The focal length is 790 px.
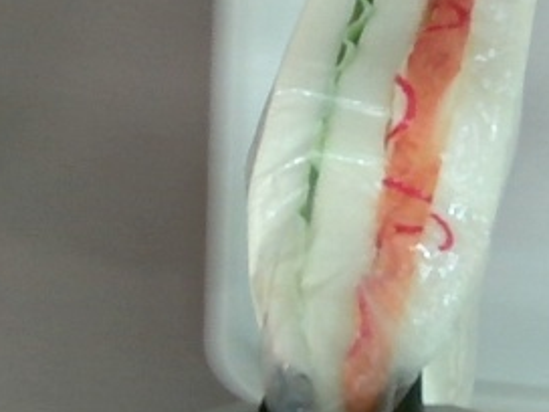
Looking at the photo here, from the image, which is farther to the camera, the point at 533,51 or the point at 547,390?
the point at 547,390

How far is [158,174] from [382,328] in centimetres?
22.2

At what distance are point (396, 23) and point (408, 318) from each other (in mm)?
53

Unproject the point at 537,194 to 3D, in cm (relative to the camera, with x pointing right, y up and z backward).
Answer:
(10.6, 0.4, -30.6)

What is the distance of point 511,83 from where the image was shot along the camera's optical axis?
5.10 inches

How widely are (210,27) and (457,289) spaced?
20.3 centimetres

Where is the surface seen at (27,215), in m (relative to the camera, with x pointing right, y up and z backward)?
(-0.102, -0.003, -0.353)

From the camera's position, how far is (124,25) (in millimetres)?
308

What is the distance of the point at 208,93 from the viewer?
0.314 metres

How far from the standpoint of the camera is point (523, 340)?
1.107ft

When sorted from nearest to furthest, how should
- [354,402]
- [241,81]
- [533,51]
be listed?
[354,402]
[533,51]
[241,81]

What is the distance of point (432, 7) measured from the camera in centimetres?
13.8

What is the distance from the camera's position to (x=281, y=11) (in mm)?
292

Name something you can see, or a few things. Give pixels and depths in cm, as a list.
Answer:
- sandwich [400, 132]: 12.8 cm

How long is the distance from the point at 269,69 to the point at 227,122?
0.094 feet

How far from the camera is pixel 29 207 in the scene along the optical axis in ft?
1.152

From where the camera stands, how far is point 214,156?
32.5 cm

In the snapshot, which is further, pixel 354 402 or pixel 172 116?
pixel 172 116
